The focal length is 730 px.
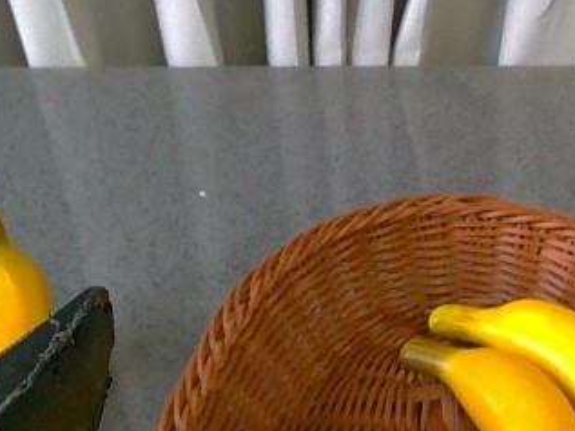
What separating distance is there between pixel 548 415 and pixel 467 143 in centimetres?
29.2

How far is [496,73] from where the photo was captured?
0.648 m

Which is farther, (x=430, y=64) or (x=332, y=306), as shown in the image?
(x=430, y=64)

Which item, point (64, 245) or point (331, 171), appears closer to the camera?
point (64, 245)

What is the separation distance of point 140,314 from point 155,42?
36.8cm

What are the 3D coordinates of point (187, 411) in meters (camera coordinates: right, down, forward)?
(-0.040, 0.079, 0.304)

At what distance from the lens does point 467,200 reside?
390 millimetres

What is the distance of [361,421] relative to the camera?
35.1 centimetres

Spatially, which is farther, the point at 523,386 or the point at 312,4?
the point at 312,4

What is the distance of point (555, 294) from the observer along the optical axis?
37.4cm

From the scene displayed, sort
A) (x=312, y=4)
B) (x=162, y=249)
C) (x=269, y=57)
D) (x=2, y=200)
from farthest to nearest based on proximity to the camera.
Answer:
(x=269, y=57)
(x=312, y=4)
(x=2, y=200)
(x=162, y=249)

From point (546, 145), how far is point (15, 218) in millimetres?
396

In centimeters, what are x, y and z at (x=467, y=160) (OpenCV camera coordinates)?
(13.7, -4.2, 54.0)

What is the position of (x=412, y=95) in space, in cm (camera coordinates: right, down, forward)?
(11.1, -10.7, 62.6)

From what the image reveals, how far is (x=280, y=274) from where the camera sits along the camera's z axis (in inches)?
14.22

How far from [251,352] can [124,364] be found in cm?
10.1

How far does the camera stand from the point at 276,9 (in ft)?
2.138

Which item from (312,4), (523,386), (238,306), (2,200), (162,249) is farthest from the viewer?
(312,4)

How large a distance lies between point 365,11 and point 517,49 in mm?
145

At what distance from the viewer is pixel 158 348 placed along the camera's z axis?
0.417 m

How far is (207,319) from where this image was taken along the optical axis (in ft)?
1.414

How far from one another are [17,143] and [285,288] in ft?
1.095

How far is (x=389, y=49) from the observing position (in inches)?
25.87
